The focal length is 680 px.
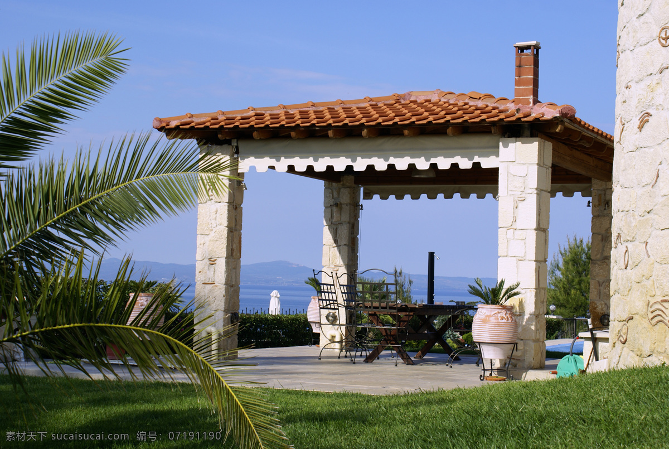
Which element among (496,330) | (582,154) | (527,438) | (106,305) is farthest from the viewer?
(582,154)

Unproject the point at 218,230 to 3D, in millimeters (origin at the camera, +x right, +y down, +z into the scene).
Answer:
(-1576, 76, 9156)

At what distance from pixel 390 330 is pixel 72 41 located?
6327 mm

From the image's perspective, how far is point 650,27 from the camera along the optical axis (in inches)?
211

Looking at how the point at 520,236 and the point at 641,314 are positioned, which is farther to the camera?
the point at 520,236

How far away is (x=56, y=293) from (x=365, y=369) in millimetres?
6044

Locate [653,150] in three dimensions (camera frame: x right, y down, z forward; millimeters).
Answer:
(2468, -569, 5223)

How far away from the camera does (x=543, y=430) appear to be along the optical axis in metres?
4.00

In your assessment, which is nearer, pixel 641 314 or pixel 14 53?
pixel 14 53

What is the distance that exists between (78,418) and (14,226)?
2.17 meters

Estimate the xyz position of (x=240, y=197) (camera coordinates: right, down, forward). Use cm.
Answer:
(-130, -37, 938)

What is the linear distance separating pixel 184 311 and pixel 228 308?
569cm

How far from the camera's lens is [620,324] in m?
5.53

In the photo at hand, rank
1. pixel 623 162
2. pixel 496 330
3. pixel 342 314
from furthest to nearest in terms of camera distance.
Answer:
pixel 342 314 > pixel 496 330 > pixel 623 162

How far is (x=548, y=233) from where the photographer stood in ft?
26.8

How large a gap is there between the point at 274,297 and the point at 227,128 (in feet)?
32.0

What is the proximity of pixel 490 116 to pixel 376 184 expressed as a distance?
14.7ft

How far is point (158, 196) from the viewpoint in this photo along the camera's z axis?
406 centimetres

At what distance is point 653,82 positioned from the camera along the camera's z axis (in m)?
5.29

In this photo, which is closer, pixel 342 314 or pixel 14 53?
pixel 14 53

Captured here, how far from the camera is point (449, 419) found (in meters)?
4.58

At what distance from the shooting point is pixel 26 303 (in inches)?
136

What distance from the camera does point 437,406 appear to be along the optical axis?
5.14m
